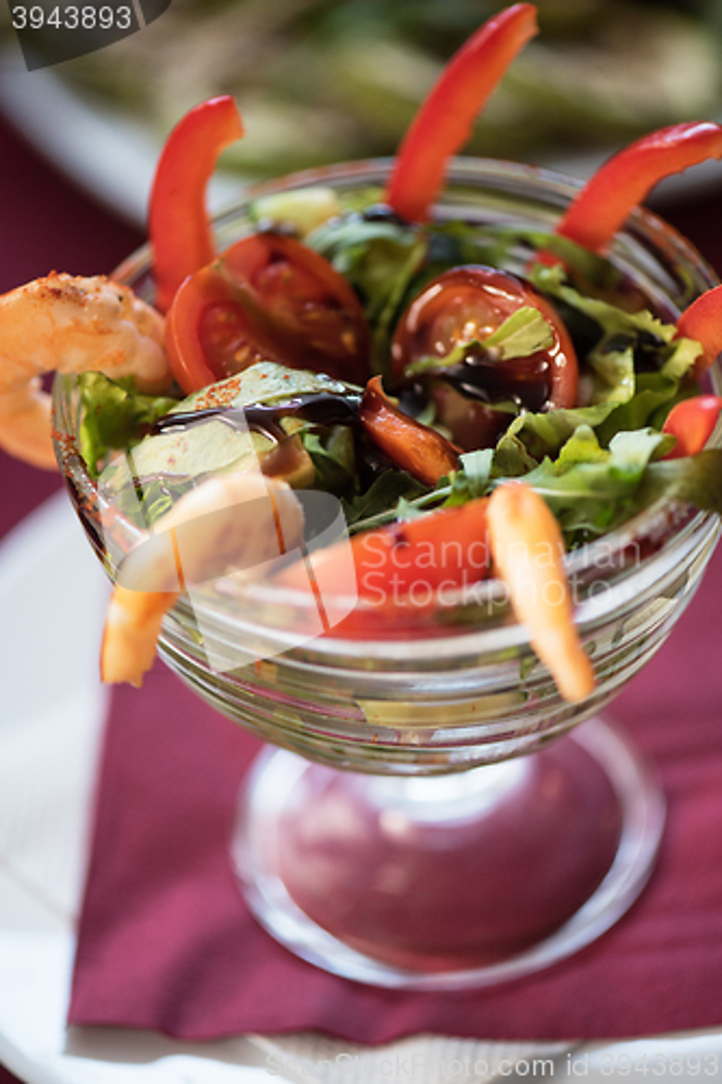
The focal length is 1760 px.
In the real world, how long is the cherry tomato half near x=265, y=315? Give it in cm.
3.3 centimetres

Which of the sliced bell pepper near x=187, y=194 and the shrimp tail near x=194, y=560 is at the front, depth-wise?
The shrimp tail

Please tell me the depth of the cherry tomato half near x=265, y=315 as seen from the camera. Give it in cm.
29.9 centimetres

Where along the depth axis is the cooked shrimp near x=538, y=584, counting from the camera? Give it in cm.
23.8 centimetres

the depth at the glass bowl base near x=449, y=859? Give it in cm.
33.3 centimetres

